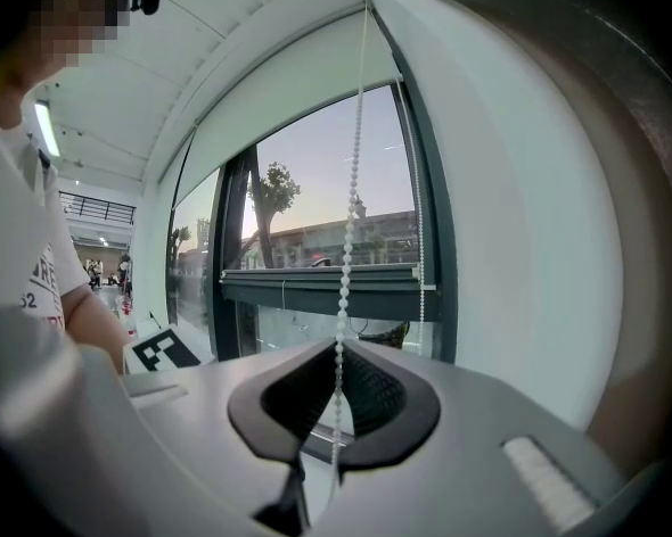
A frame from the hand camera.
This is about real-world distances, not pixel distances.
How far is the point at (297, 211) away from the point at (494, 287)? Round it.

The direct distance between the point at (297, 211) and the point at (494, 287) works out to 57 cm.

Is it more than 48 cm from the camera to the point at (488, 310)? Yes or no?

No

For this photo, is the point at (319, 174) or the point at (494, 287) closer to the camera?

In this photo, of the point at (319, 174) and the point at (494, 287), the one closer to the camera is the point at (494, 287).

camera to the point at (297, 211) distance pls
Round it.

By my estimate, the point at (297, 211) is 55 cm from the camera.

